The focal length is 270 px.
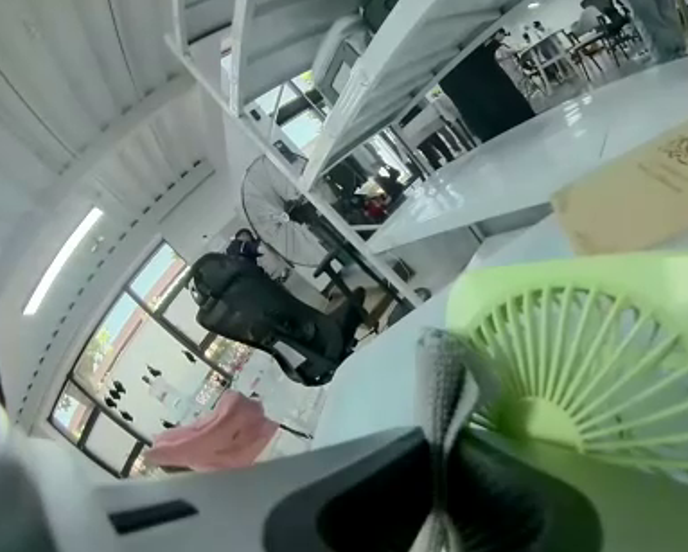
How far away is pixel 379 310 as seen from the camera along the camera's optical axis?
7.371 feet

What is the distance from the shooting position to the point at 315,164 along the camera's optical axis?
36.57 inches

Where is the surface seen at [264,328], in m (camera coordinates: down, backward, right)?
(0.241, -1.324, -0.381)

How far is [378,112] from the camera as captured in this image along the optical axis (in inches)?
37.02

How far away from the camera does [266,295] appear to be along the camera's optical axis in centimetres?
125.5

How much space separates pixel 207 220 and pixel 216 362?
2.061m

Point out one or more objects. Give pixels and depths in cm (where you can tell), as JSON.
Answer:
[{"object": "cloth", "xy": [442, 373], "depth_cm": 9.0}, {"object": "fan", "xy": [645, 358]}]

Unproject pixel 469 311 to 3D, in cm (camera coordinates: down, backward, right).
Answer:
(1.8, -12.0, 6.0)

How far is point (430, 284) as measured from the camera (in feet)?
6.676

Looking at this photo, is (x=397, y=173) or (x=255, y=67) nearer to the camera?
(x=255, y=67)

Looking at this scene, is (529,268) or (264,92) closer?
(529,268)

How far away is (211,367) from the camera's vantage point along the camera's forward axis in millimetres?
4075

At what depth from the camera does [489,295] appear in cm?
10.2

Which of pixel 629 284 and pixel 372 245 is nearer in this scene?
pixel 629 284

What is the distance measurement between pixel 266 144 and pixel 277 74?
293 mm

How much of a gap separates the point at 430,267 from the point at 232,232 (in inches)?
110.82

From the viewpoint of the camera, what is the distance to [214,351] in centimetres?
415.6

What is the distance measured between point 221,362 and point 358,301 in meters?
3.504
